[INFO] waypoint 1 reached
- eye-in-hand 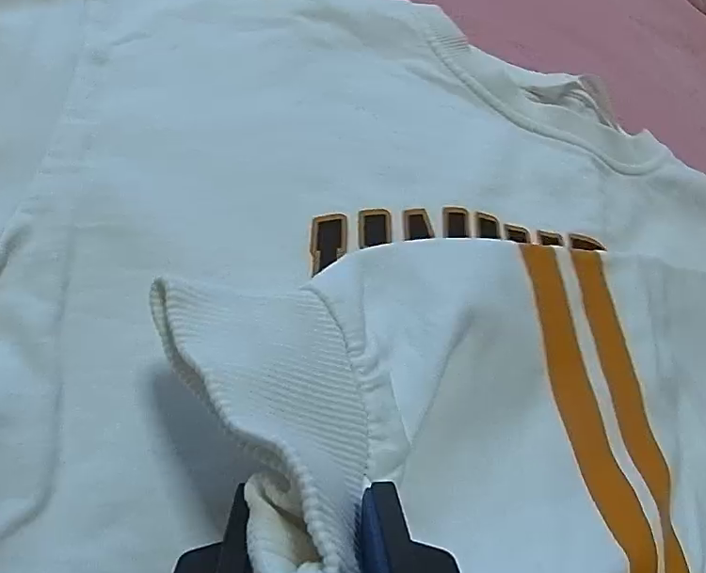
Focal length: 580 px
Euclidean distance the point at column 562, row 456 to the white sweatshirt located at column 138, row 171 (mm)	156
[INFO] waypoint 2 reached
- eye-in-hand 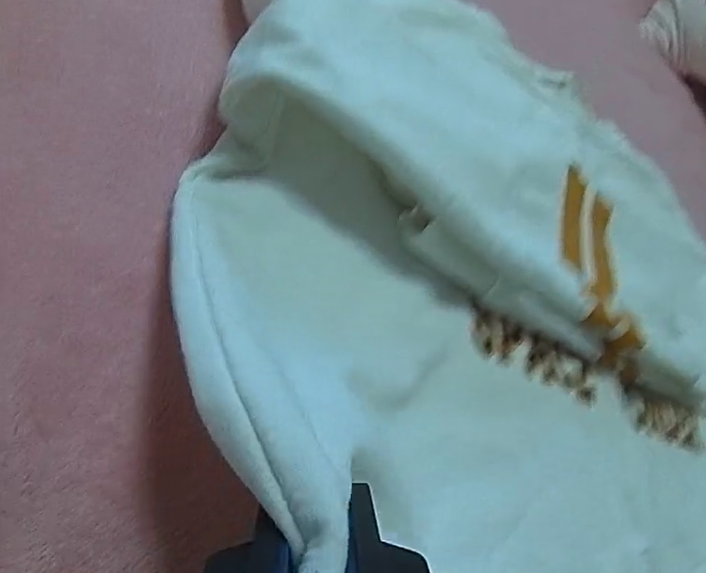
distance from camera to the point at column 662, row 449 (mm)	303
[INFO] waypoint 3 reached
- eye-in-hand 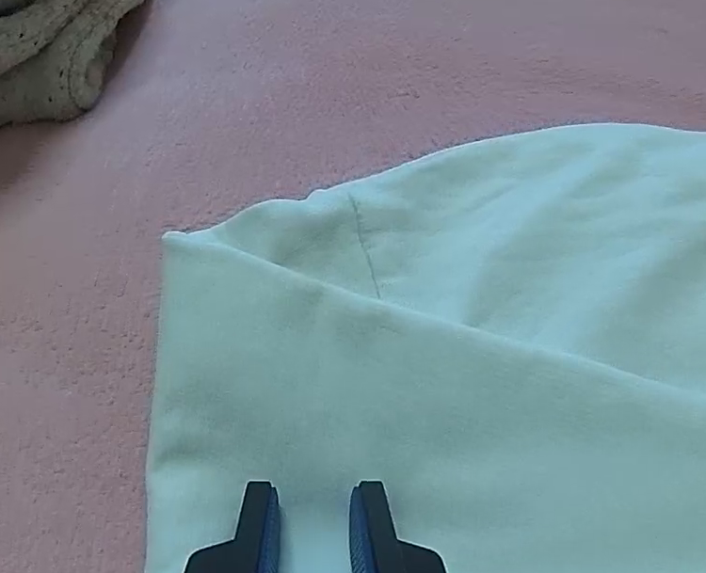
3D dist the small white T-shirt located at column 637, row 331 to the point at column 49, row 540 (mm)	141
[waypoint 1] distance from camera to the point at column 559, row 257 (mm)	210
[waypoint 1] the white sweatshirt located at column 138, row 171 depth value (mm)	160
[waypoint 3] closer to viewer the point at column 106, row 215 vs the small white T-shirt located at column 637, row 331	small white T-shirt located at column 637, row 331
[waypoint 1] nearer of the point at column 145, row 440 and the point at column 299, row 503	point at column 299, row 503
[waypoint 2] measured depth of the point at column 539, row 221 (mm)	315
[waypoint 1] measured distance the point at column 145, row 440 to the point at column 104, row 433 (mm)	10
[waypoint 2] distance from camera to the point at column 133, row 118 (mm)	192
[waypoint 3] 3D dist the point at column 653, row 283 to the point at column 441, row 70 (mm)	114
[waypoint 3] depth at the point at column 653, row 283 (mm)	133
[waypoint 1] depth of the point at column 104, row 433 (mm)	123
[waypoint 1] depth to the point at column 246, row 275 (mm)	159
